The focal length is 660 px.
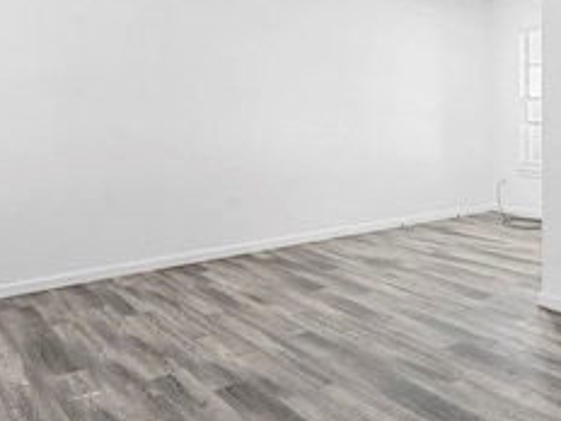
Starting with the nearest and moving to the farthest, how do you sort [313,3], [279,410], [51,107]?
[279,410] → [51,107] → [313,3]

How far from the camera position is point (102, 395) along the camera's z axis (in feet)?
11.0

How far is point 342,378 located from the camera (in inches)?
131

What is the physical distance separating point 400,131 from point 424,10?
4.49ft

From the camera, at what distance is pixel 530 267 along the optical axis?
5.17 m

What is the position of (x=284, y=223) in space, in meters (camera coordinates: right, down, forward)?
(0.07, 0.09, 6.27)

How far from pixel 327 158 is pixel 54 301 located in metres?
2.73

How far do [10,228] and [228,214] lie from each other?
169cm

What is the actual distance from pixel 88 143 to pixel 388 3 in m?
3.33

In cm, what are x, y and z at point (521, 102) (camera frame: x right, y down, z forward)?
(280, -125, 729)

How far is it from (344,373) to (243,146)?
2.96m

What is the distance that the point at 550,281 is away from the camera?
407 centimetres

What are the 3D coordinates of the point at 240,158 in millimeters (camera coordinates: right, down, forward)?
(-319, -485, 5931)

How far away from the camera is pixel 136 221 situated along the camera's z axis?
5509mm

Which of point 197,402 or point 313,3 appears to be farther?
point 313,3

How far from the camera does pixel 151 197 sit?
5.54 meters

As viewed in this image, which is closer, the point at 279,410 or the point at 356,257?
the point at 279,410

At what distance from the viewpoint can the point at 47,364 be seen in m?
3.77

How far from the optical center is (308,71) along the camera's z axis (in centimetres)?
620

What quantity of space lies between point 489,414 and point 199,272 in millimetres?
3062

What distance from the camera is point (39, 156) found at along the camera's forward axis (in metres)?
5.04

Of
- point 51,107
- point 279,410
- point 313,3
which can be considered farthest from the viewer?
point 313,3

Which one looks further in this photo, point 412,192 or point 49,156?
point 412,192
